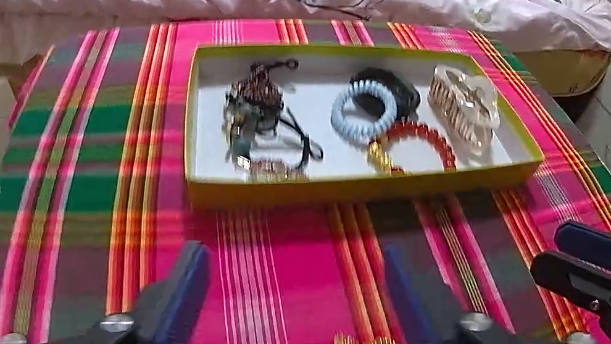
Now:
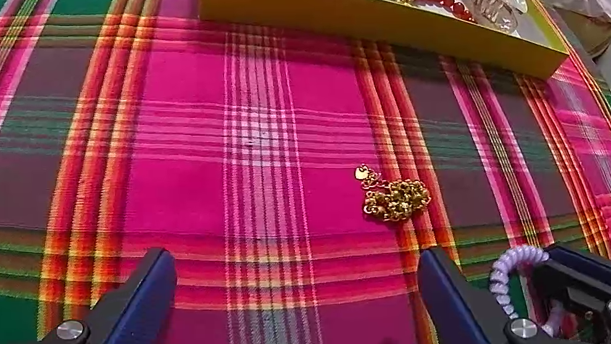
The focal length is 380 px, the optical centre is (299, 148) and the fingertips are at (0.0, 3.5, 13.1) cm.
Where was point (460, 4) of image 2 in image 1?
[433, 130]
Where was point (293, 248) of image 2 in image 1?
out of view
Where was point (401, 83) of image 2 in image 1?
[375, 242]
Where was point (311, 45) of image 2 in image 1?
[291, 222]
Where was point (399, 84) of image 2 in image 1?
[372, 244]
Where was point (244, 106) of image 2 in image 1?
[239, 297]
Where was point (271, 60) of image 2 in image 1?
[257, 246]
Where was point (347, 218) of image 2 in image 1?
out of view
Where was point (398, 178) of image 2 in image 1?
[371, 338]
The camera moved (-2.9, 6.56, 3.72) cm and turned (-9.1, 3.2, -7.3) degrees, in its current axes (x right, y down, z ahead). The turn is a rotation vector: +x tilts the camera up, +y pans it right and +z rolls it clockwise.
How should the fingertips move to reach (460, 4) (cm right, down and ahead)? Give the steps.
In image 1: (433, 130)
Lens distortion: too large to triangulate
Estimated depth ≈ 27.1 cm
Right of the camera ≈ 13.0 cm
Down from the camera ≈ -11.7 cm
Offset = (right, down, depth) − fingertips = (13.0, -11.7, 27.1) − (0.0, 3.5, 13.1) = (13.0, -15.2, 14.0) cm
Is that point where the fingertips would close? no
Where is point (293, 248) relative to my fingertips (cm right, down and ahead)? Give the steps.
In image 1: out of view, so can't triangulate
Estimated depth ≈ 14.3 cm
Right of the camera = (x − centre x) × depth / focal length = (293 − 299) × 14.3 / 380 = -0.2 cm
Down from the camera = (y − centre y) × depth / focal length = (248 − 148) × 14.3 / 380 = 3.8 cm
Offset = (right, down, depth) − fingertips = (-0.2, 3.8, 14.3) − (0.0, 3.5, 13.1) = (-0.2, 0.3, 1.2) cm
Is that point where the fingertips would close? maybe
